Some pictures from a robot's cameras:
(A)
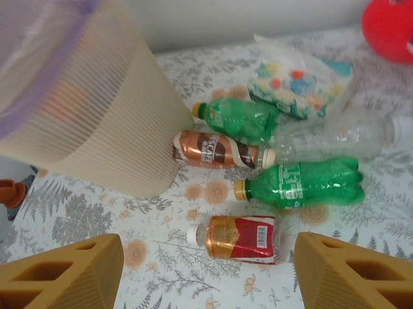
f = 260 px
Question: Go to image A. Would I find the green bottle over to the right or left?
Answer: right

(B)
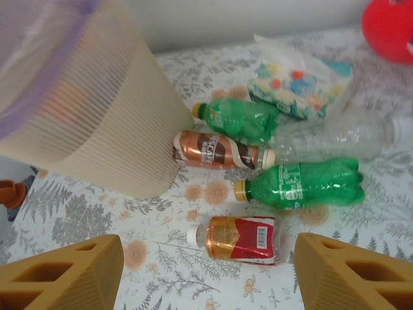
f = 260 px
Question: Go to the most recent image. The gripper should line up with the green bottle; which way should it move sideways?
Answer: right

